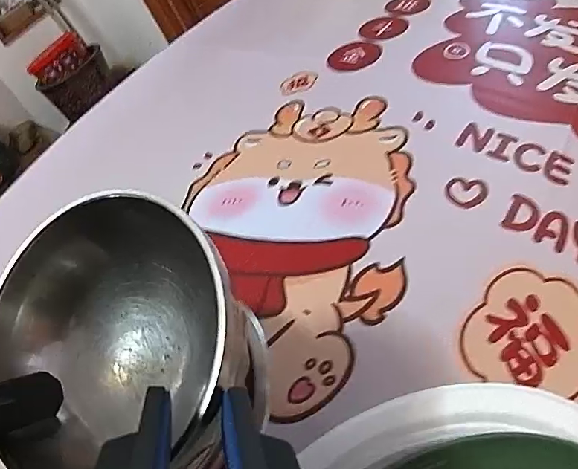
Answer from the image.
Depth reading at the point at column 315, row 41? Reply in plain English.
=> The point at column 315, row 41 has a depth from the camera of 490 millimeters.
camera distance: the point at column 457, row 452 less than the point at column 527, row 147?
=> Yes
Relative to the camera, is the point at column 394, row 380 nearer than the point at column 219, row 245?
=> Yes
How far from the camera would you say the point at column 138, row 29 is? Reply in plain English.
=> The point at column 138, row 29 sits 1426 millimeters from the camera.
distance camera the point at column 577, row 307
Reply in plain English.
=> The range from the camera to the point at column 577, row 307 is 224 millimeters.
